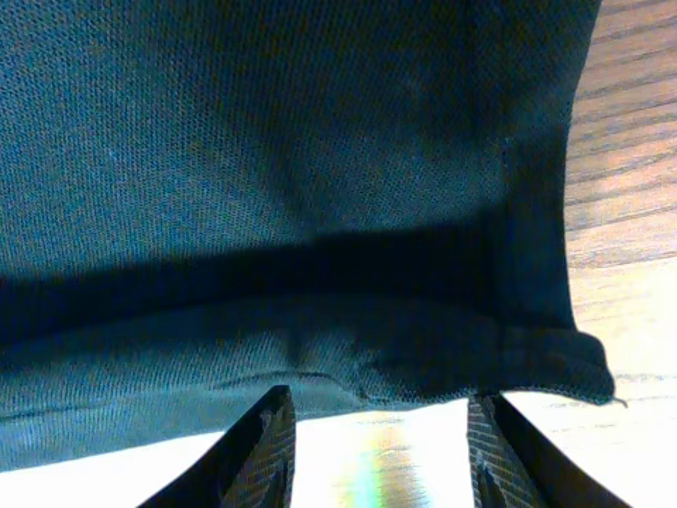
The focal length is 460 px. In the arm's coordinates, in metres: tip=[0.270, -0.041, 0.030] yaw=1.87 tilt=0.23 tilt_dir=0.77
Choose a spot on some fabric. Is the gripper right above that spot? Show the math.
Fabric: pixel (248, 178)
Where the gripper would land: (363, 299)
Offset right in the picture ≈ -0.026 m
Offset up in the picture ≈ 0.034 m
Picture right, in the arm's axes = (cos(yaw), sin(yaw)) = (cos(1.87), sin(1.87)) = (-0.295, 0.956)
Picture up, in the arm's axes = (-sin(yaw), cos(yaw)) = (-0.956, -0.295)
Move = offset right × picture right + offset up × picture up = -0.026 × (-0.295, 0.956) + 0.034 × (-0.956, -0.295) = (-0.025, -0.035) m
Goal = tip + move = (0.270, -0.041) + (-0.025, -0.035) = (0.245, -0.076) m
Length of the move = √((-0.025)² + (-0.035)²) = 0.043 m
Lined up (within 0.02 m)? 0.043 ≥ 0.02, so no
